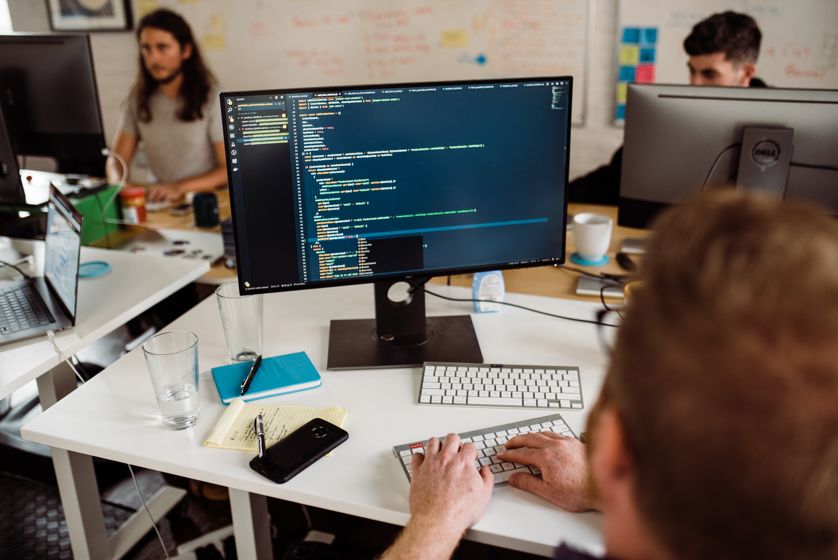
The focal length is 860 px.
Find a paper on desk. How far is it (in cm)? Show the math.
Location: (271, 420)
Edge pixels: (210, 436), (345, 411)
Apparent size = √((345 − 210)² + (436 − 411)²) = 137 px
Physical size ≈ 18.6 cm
Depth = focal length × physical size / apparent size = 860 × 18.6 / 137 = 116.8 cm
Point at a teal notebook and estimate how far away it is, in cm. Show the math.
Location: (266, 377)
Edge pixels: (215, 384), (316, 370)
Apparent size = √((316 − 215)² + (384 − 370)²) = 102 px
Physical size ≈ 14.8 cm
Depth = focal length × physical size / apparent size = 860 × 14.8 / 102 = 124.8 cm
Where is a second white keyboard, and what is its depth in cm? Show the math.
Location: (492, 446)
Edge pixels: (399, 461), (572, 432)
Apparent size = √((572 − 399)² + (461 − 432)²) = 175 px
Physical size ≈ 22.7 cm
Depth = focal length × physical size / apparent size = 860 × 22.7 / 175 = 111.6 cm
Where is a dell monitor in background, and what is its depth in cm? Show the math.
Location: (396, 197)
Edge pixels: (233, 220), (565, 177)
Apparent size = √((565 − 233)² + (220 − 177)²) = 335 px
Physical size ≈ 48.8 cm
Depth = focal length × physical size / apparent size = 860 × 48.8 / 335 = 125.3 cm
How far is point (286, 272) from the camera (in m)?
1.257
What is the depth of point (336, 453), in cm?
110.3
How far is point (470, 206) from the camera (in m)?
1.274
